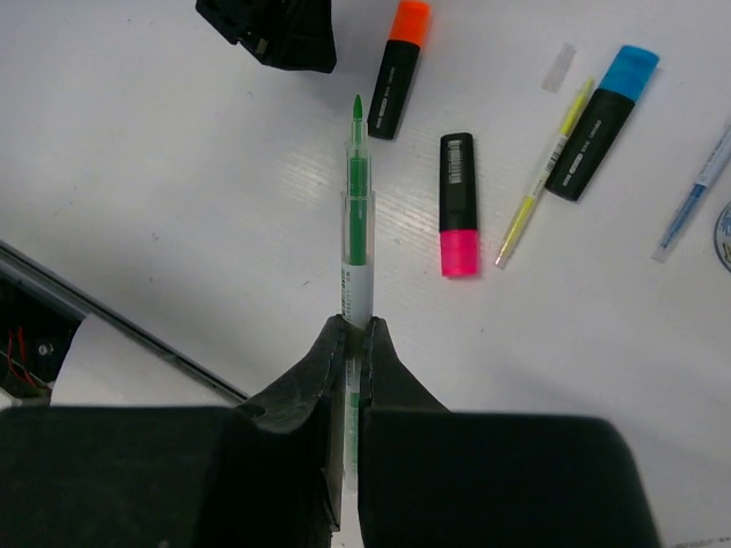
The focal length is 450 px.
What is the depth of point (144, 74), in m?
0.433
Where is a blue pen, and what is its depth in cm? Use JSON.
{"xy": [695, 194], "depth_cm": 28.6}
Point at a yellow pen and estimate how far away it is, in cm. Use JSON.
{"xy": [546, 171], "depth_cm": 31.3}
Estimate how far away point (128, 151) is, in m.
0.434
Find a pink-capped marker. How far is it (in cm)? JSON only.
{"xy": [458, 206], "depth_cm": 32.0}
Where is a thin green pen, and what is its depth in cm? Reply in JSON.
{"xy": [358, 217], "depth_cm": 12.5}
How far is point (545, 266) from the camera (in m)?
0.314
